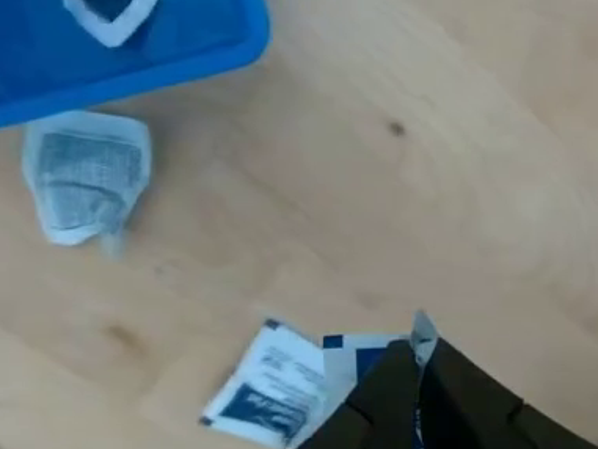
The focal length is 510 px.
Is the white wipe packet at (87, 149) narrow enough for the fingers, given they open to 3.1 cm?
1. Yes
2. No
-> 2
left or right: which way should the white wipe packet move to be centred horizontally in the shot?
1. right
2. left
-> 1
